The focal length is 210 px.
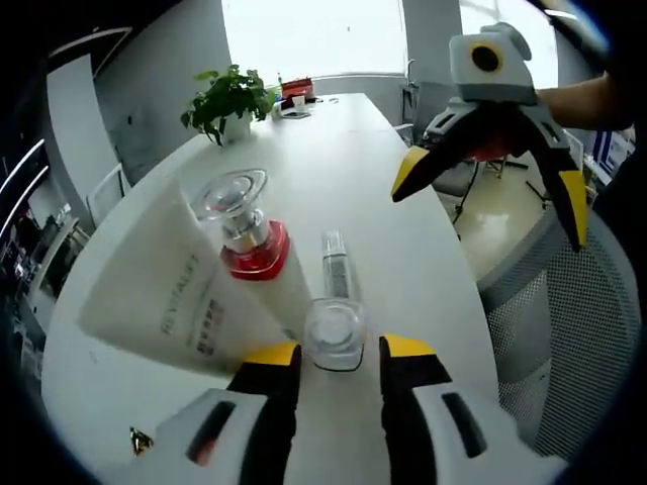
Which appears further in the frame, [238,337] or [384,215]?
[384,215]

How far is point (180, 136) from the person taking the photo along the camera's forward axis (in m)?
2.004

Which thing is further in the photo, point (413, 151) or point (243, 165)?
point (243, 165)

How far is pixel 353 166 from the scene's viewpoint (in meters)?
0.439

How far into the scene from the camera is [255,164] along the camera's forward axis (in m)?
0.520

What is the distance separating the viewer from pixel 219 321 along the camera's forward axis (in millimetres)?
77

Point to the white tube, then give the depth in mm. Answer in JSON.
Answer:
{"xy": [172, 293], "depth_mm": 55}

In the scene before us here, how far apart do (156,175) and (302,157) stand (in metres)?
0.733

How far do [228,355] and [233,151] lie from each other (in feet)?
2.416

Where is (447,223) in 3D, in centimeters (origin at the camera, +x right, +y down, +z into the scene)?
(18.4, -2.7, 28.9)

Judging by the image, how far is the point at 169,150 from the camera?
2.103 m

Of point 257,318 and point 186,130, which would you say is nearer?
point 257,318

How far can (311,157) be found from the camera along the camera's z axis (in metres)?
0.501

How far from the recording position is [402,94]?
5.443 ft

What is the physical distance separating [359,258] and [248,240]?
0.184 meters

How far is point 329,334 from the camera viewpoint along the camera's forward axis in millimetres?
86

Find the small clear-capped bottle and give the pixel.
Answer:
(334,333)

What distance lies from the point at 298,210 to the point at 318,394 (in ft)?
0.899

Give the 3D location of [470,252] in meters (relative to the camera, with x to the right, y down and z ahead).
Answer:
(0.929, 0.070, 1.153)
